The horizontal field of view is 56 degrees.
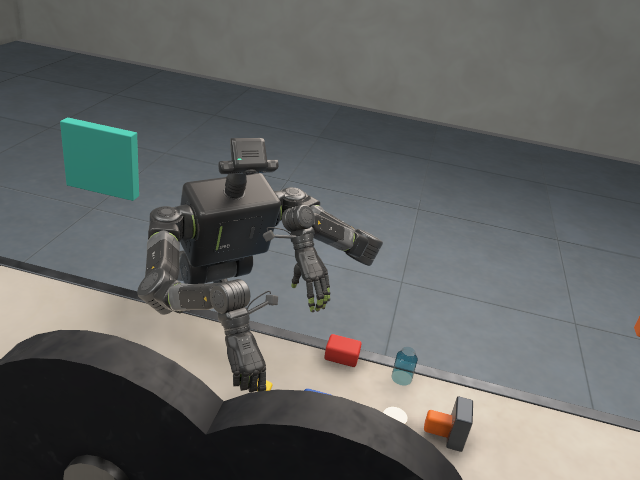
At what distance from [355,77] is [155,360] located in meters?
5.708

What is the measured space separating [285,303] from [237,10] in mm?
4000

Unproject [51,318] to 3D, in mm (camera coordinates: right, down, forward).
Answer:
(-732, 214, 1636)

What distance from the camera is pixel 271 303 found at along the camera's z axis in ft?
4.613

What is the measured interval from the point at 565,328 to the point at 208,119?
352.5 centimetres

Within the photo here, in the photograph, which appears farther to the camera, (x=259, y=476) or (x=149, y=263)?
(x=149, y=263)

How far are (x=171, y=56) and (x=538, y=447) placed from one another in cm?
604.7

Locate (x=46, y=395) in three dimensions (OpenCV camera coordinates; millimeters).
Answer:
(-362, 206, 793)

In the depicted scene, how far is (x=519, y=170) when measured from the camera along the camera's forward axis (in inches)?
208.28

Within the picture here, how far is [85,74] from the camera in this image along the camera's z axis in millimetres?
6063

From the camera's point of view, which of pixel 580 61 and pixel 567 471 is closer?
pixel 567 471

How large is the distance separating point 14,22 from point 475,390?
695.9cm

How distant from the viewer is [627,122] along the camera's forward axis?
226.01 inches

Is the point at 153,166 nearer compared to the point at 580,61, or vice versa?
the point at 153,166

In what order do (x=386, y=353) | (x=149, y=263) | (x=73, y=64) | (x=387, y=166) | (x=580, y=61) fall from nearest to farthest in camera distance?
(x=149, y=263), (x=386, y=353), (x=387, y=166), (x=580, y=61), (x=73, y=64)

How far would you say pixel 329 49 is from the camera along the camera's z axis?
19.964ft

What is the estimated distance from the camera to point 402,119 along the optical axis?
19.969 ft

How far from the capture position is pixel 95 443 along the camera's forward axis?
2.683 feet

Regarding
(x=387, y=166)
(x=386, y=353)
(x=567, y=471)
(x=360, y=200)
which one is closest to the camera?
(x=567, y=471)

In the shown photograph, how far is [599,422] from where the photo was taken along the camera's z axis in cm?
155.6

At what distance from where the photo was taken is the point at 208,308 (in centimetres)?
139.0

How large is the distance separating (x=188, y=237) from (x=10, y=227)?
215.7cm

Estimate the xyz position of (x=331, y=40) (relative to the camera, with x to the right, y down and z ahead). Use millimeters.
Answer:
(116, -2008, 6037)
